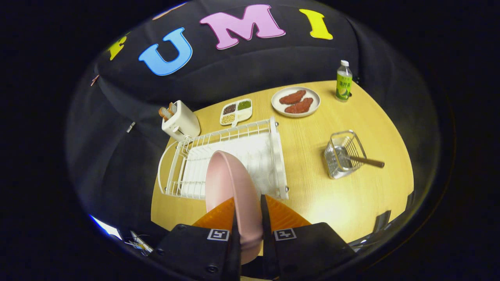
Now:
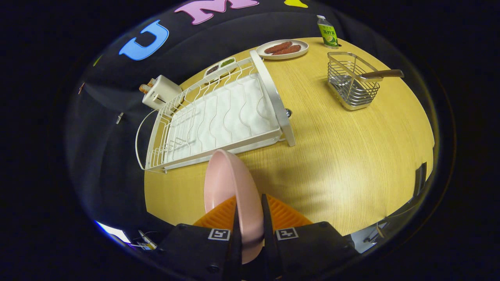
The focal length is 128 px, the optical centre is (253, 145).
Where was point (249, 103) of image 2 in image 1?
[260, 160]
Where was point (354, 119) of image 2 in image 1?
[333, 184]
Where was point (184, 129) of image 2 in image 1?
[200, 167]
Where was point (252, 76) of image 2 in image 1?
[266, 135]
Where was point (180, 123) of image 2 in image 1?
[197, 160]
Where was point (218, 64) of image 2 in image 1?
[236, 104]
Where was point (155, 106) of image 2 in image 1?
[173, 136]
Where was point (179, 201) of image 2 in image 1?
[191, 222]
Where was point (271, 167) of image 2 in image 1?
hidden
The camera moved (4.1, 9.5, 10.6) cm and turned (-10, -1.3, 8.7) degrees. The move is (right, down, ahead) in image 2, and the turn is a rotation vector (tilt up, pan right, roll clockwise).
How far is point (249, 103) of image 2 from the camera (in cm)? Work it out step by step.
Match in image 1: (260, 160)
Lens distortion: too large to triangulate
Estimated depth: about 28.7 cm
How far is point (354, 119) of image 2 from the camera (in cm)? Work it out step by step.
Match in image 1: (333, 184)
Lens distortion: too large to triangulate
Estimated depth: about 18.4 cm
